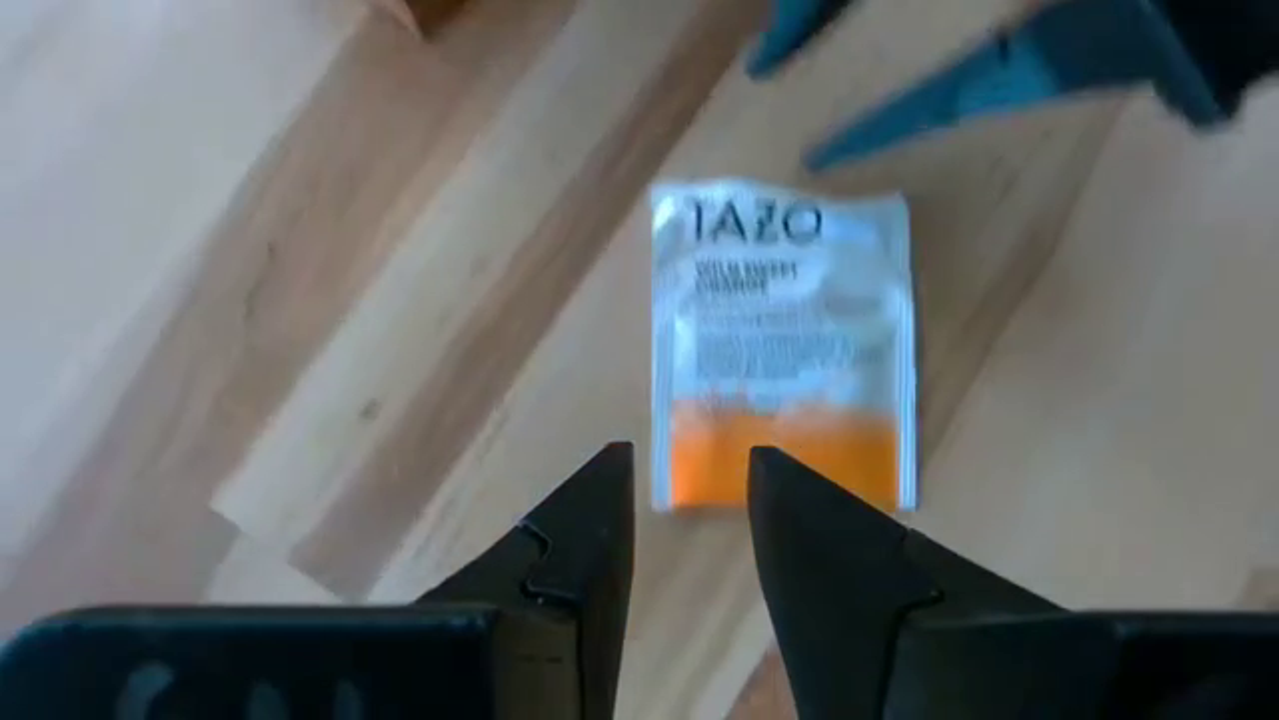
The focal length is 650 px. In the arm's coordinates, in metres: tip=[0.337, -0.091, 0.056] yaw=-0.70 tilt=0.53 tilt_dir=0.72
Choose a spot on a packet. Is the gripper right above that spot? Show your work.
Packet: at (784, 303)
Going straight down, the gripper lands at: (668, 480)
Gap right in the image ≈ 0.029 m
Gap up in the image ≈ 0.044 m
Image right, in the arm's axes = (cos(yaw), sin(yaw)) = (cos(-0.70), sin(-0.70)) = (0.765, -0.644)
Image up, in the arm's axes = (-sin(yaw), cos(yaw)) = (0.644, 0.765)
Move = gap right × image right + gap up × image up = 0.029 × (0.765, -0.644) + 0.044 × (0.644, 0.765) = (0.051, 0.015) m
New position = tip + move = (0.337, -0.091) + (0.051, 0.015) = (0.388, -0.076) m
Length of the move = √(0.051² + 0.015²) = 0.053 m
Lined up (within 0.02 m)? 0.053 ≥ 0.02, so no
